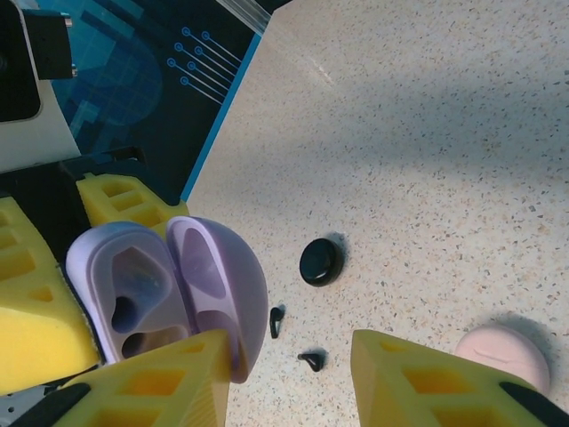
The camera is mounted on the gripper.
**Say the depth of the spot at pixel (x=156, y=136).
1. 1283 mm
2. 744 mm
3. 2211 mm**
2

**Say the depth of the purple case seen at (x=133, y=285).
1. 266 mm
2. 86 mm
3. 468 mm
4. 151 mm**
2

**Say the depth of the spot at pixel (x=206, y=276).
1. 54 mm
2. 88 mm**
2

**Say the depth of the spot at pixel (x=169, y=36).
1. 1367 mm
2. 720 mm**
2

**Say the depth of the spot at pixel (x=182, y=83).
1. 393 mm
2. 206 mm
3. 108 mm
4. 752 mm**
4

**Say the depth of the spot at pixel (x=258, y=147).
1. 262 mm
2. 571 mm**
2

